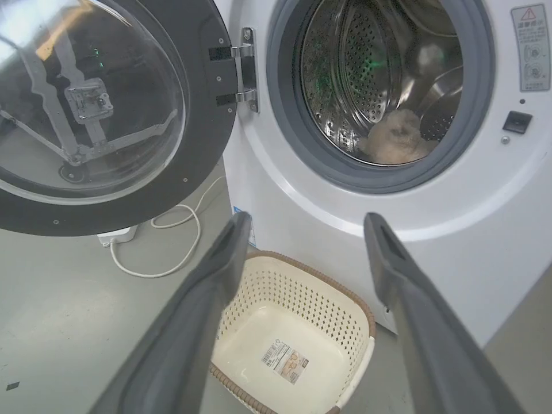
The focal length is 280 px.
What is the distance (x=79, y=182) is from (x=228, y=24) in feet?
1.110

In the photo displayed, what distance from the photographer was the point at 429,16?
56.2 cm

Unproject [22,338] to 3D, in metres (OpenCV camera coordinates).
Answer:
(-0.561, 0.290, 0.638)

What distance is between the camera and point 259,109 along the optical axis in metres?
0.536

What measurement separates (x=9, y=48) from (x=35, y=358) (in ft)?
1.976

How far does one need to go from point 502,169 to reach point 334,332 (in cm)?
42.2

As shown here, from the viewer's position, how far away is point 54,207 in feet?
1.478

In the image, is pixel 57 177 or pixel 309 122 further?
pixel 309 122

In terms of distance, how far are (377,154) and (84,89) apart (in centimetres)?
51.4

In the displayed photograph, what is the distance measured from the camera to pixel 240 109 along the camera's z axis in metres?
0.558

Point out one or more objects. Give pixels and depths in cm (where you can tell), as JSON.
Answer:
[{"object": "white washing machine", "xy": [508, 242], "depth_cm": 32.3}, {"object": "white cable", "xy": [198, 236]}, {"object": "cream perforated basket", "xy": [336, 298], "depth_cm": 53.1}]

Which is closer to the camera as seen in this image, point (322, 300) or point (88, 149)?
point (88, 149)

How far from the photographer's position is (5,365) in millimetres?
587

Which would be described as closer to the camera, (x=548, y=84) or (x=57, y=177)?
(x=548, y=84)

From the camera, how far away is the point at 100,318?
0.670 m

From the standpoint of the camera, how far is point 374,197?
45.5cm

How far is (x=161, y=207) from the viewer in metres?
0.540

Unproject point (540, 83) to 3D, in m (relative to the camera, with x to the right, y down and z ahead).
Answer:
(0.265, -0.125, 0.250)
